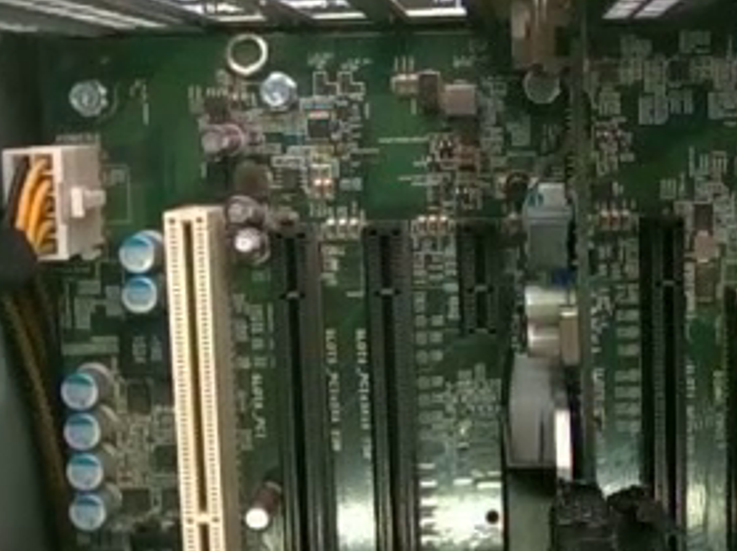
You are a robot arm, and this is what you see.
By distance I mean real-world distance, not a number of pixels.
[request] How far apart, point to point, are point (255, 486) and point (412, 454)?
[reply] A string stretched from point (255, 486) to point (412, 454) would measure 1.4 inches.
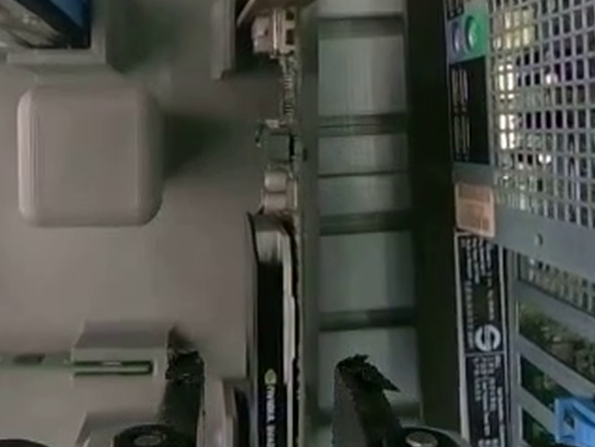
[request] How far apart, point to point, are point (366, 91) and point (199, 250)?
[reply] A string stretched from point (366, 91) to point (199, 250) would measure 3.7 inches.
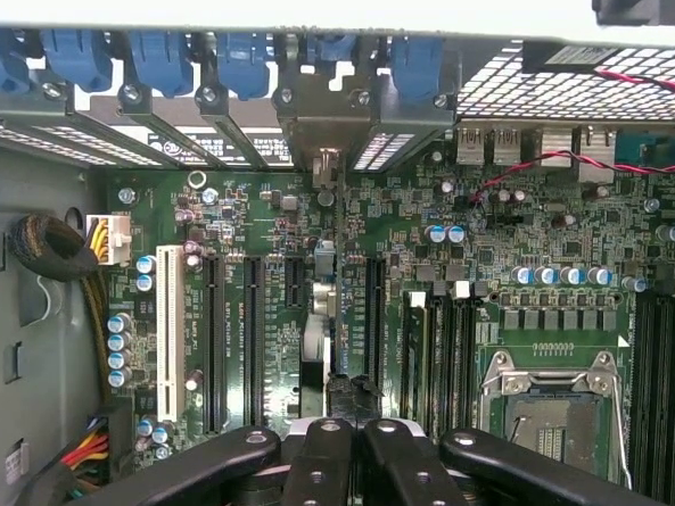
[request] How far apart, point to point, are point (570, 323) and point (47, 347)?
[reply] A string stretched from point (570, 323) to point (47, 347) would measure 9.7 inches.
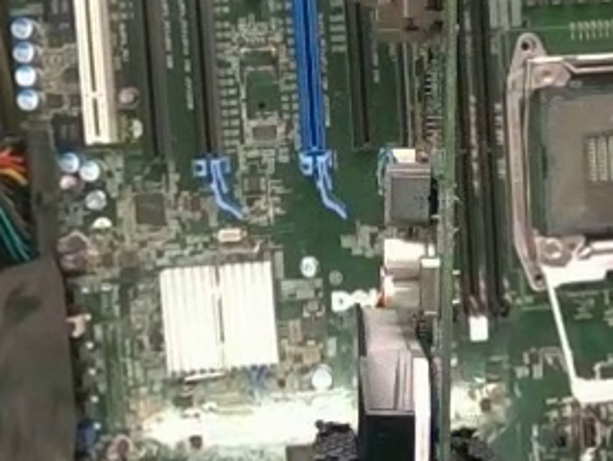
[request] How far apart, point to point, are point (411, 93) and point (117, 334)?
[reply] A string stretched from point (411, 93) to point (117, 334) would measure 6.0 inches.
